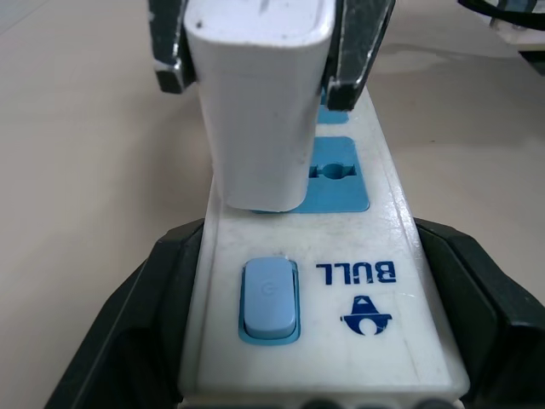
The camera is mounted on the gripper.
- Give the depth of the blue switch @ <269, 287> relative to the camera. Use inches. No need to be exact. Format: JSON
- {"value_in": 3}
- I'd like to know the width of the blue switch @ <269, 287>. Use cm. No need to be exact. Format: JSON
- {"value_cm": 1}
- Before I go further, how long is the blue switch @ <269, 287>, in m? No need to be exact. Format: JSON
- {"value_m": 0.02}
